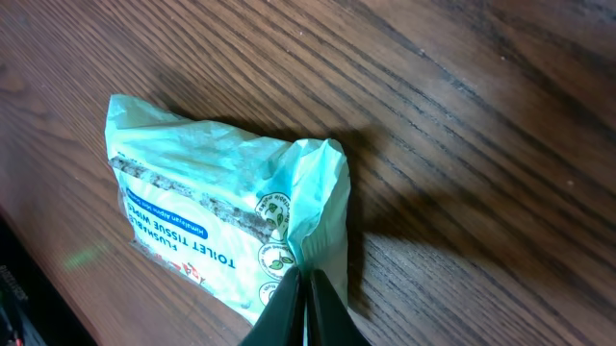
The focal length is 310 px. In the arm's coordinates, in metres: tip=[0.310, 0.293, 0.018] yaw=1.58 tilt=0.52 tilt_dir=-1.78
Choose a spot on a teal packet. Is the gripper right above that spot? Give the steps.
Teal packet: at (234, 195)
Spot straight below the gripper: (329, 257)
Offset right in the image ~ -0.027 m
Offset up in the image ~ 0.023 m
Image right, in the arm's axes = (cos(yaw), sin(yaw)) = (cos(1.58), sin(1.58)) = (-0.009, 1.000)
Image up, in the arm's axes = (-sin(yaw), cos(yaw)) = (-1.000, -0.009)
Move = offset right * image right + offset up * image up = -0.027 * (-0.009, 1.000) + 0.023 * (-1.000, -0.009) = (-0.023, -0.027) m
Goal = tip + move = (0.310, 0.293) + (-0.023, -0.027) = (0.287, 0.266) m
Length of the move = sqrt((-0.023)**2 + (-0.027)**2) = 0.035 m
Lined up (within 0.02 m)? 0.035 >= 0.02, so no
